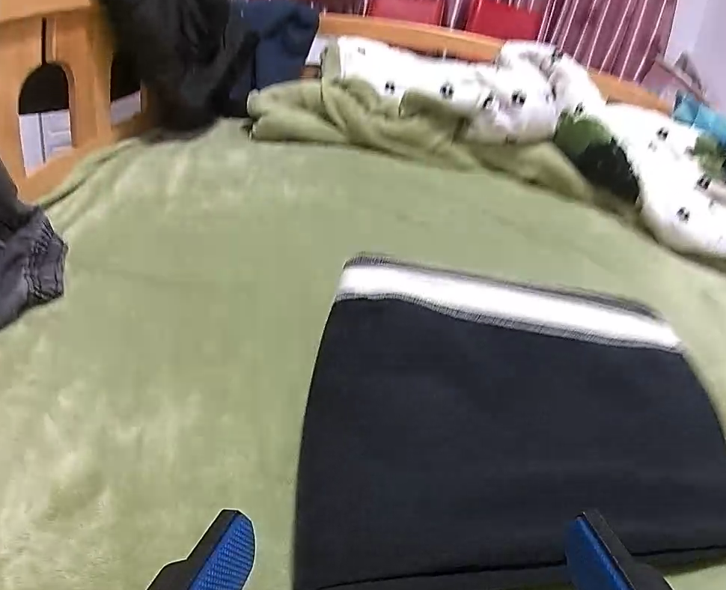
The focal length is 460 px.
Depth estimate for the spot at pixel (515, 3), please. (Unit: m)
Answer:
Looks like 1.933 m.
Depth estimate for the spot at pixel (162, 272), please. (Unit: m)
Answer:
Looks like 0.447 m.
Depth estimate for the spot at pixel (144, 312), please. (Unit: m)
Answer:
Looks like 0.391 m.
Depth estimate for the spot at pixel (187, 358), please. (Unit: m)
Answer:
Looks like 0.345 m.
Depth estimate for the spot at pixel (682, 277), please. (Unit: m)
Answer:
Looks like 0.632 m.
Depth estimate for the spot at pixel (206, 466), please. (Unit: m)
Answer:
Looks like 0.264 m.
